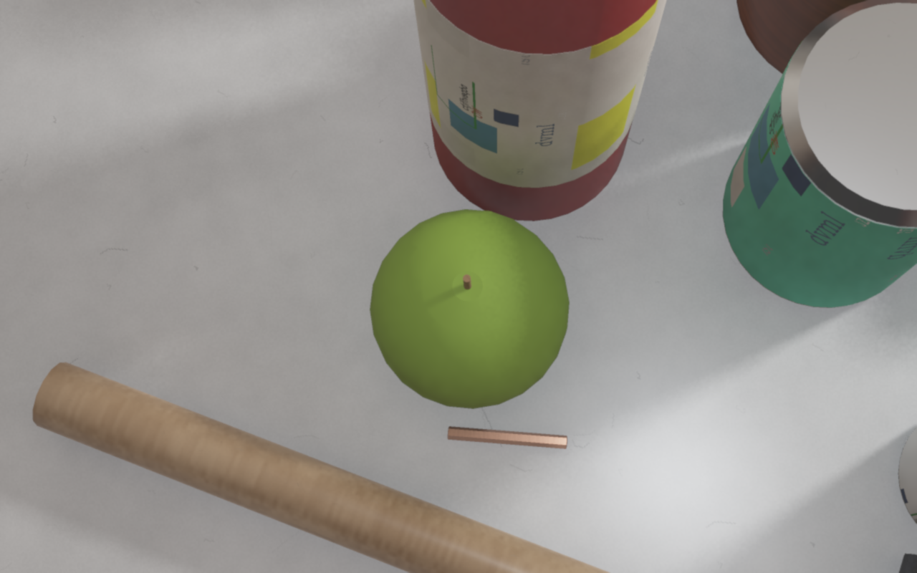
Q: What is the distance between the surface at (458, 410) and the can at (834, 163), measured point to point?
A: 6.6 inches
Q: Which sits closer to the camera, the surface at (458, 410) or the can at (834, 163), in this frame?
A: the can at (834, 163)
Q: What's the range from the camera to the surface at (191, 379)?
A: 18.5 inches
